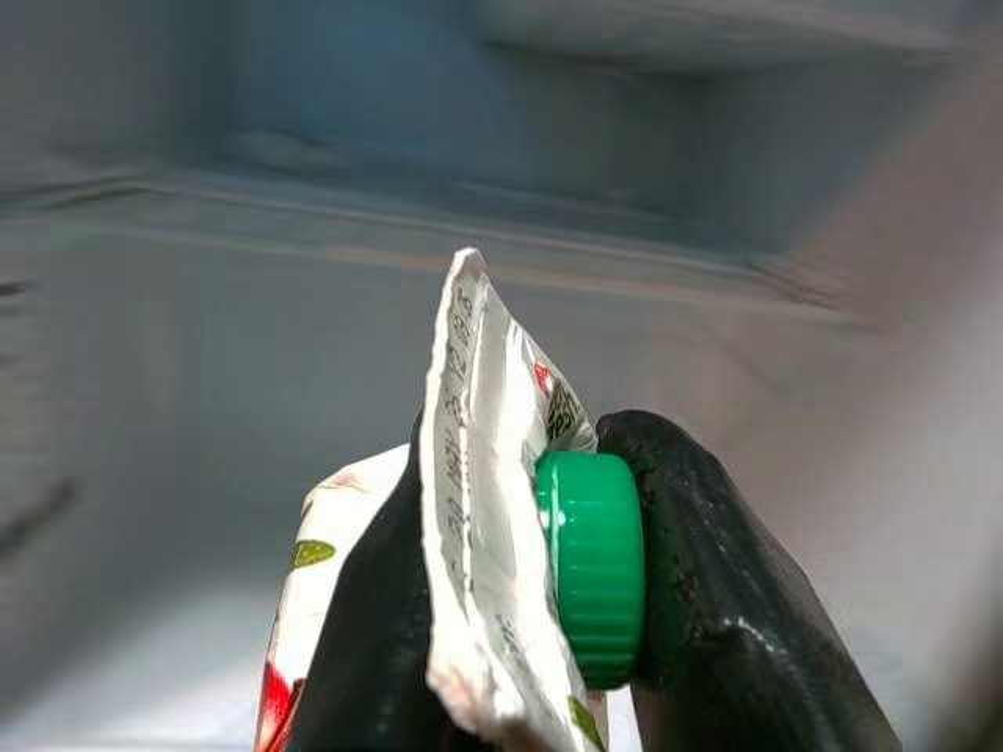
**Question:** What width must the gripper clear to close on the green screw cap at (594, 567)? Report lengths in millimetres.
**Answer:** 10 mm

**Question:** Measure longest side of the green screw cap at (594, 567). Report lengths in millimetres.
**Answer:** 26 mm

